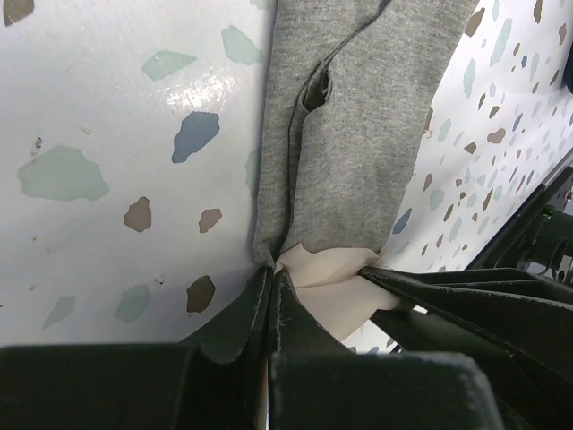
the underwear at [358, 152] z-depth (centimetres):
15.0
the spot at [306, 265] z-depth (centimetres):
15.1
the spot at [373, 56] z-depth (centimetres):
13.6
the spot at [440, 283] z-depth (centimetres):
16.3
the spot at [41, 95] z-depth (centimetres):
8.1
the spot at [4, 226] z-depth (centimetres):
8.5
